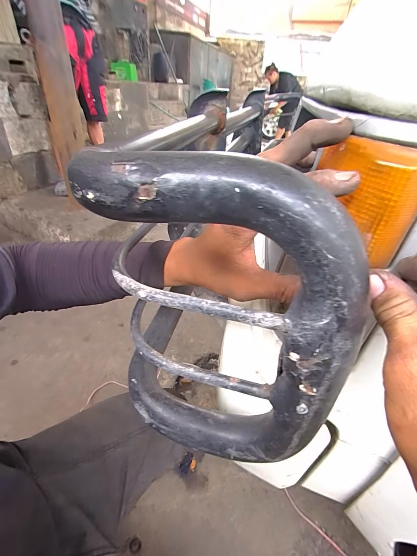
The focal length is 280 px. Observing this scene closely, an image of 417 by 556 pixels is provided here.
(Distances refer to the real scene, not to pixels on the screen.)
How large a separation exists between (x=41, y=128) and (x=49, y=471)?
2.149 m

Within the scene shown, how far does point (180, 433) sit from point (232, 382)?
0.088 m

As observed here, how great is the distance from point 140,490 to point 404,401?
0.538m

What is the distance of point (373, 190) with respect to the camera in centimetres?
16.1

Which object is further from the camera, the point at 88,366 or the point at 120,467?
the point at 88,366

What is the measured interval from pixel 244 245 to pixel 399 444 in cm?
15.3

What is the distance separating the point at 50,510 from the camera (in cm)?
40.7

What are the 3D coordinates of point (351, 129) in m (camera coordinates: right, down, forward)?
(0.092, -0.096, 0.178)

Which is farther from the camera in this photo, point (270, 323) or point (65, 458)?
point (65, 458)

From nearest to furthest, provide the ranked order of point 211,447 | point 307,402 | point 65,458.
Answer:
point 307,402 → point 211,447 → point 65,458

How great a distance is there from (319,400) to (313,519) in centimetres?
77.0

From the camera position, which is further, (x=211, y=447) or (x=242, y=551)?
(x=242, y=551)

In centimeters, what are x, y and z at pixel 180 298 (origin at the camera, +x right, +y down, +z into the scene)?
(-1.8, 1.4, 18.0)

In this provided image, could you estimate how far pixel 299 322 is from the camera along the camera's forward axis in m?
0.146

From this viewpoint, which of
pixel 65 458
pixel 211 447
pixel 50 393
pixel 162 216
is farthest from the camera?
pixel 50 393

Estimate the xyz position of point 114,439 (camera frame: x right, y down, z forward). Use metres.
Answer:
(-0.170, 0.292, 0.499)

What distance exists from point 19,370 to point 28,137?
1.597 m

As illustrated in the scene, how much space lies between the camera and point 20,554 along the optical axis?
13.23 inches

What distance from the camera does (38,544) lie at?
36.9 centimetres

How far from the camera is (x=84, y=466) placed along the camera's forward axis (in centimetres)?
45.5

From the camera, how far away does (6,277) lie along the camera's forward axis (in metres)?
0.298

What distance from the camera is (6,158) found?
5.523 ft

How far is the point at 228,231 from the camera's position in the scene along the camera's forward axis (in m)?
0.222
